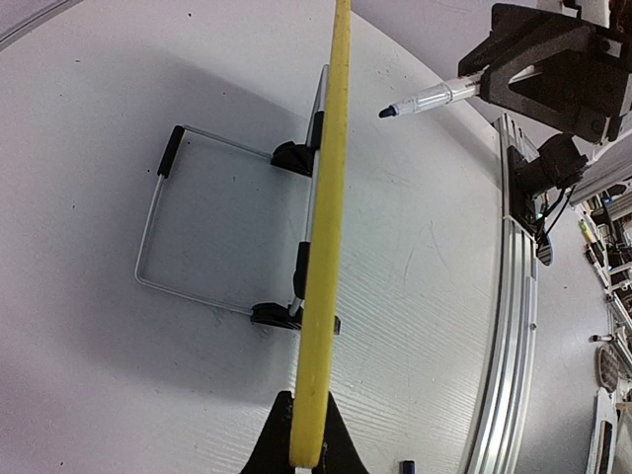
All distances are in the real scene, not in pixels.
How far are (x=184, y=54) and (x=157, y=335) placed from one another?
0.308 m

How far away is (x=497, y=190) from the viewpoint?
0.524 metres

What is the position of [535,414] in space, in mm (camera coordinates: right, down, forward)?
(330, 266, 359)

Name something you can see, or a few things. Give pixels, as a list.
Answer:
- wire stand (148,227)

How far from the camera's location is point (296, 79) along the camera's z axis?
401 millimetres

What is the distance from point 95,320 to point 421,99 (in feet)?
0.823

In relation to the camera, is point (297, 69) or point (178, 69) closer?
point (178, 69)

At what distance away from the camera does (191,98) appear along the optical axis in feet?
1.054

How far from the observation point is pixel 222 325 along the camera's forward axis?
252mm

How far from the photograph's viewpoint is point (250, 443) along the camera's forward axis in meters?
0.222

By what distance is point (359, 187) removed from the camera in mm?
373

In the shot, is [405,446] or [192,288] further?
[405,446]

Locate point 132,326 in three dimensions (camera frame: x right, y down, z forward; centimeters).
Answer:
(-13.0, 7.1, 22.1)

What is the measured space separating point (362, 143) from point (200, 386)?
323mm

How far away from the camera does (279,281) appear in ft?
0.944

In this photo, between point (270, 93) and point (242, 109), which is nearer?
point (242, 109)

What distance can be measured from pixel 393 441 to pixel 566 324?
1.461ft

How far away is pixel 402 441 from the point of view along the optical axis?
0.274 m
